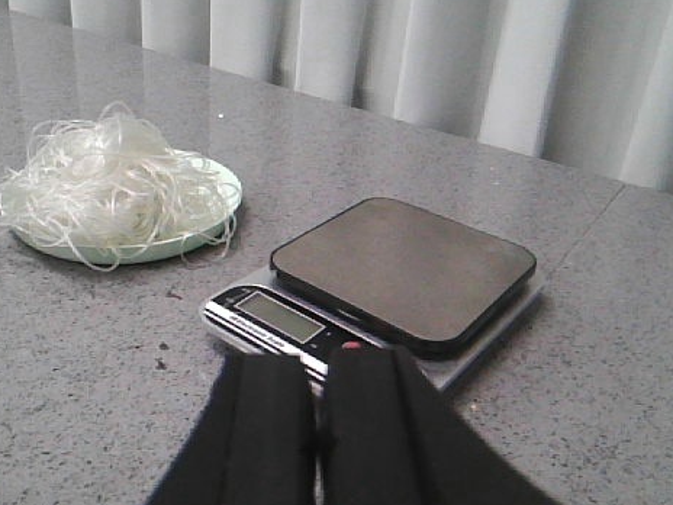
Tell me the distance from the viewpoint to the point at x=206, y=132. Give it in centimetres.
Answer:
74.2 cm.
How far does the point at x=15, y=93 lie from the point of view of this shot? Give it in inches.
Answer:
It's about 31.3 in away.
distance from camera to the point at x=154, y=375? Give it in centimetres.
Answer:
About 40.6 cm from the camera.
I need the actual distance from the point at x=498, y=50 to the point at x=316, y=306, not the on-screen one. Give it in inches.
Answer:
The distance is about 18.0 in.
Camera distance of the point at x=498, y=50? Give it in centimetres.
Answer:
Looks like 77.2 cm.
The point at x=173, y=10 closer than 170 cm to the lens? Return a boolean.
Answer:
true
